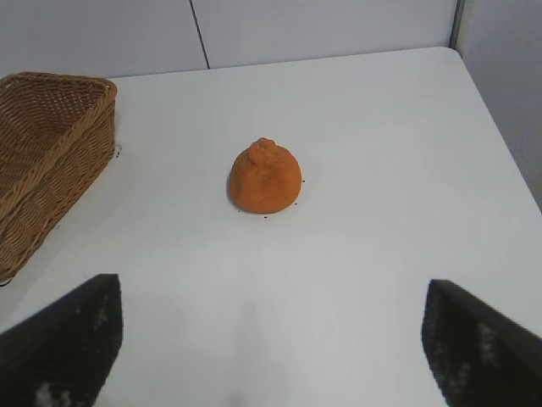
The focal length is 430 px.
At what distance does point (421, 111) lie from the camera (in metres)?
0.58

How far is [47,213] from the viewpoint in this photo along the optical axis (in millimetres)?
469

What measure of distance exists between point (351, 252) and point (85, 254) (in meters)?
0.28

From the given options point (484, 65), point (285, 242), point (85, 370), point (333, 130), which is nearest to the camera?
point (85, 370)

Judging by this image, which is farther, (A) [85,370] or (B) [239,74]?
(B) [239,74]

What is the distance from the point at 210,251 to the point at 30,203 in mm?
185

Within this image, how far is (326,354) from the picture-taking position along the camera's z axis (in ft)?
1.19

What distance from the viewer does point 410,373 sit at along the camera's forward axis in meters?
0.34

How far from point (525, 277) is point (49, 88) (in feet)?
1.94

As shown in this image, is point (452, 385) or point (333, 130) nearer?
point (452, 385)

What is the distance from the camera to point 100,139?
53.1 centimetres

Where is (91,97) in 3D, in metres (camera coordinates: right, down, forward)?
(-0.234, -0.124, 0.563)

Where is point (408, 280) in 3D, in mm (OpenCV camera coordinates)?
(124, 79, 402)

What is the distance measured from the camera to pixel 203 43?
0.69 m

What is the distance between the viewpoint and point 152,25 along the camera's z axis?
2.186 ft

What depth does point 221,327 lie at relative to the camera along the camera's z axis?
0.39 meters

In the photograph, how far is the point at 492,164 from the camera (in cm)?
49.6

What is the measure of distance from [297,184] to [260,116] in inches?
6.45

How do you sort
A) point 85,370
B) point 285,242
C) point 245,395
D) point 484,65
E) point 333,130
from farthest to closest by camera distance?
point 484,65 → point 333,130 → point 285,242 → point 245,395 → point 85,370

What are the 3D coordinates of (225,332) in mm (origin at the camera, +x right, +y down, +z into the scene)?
(-42, 122, 384)

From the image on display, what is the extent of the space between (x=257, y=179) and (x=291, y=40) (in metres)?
0.32

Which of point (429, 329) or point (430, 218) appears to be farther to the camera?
point (430, 218)

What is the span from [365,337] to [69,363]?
31.2cm
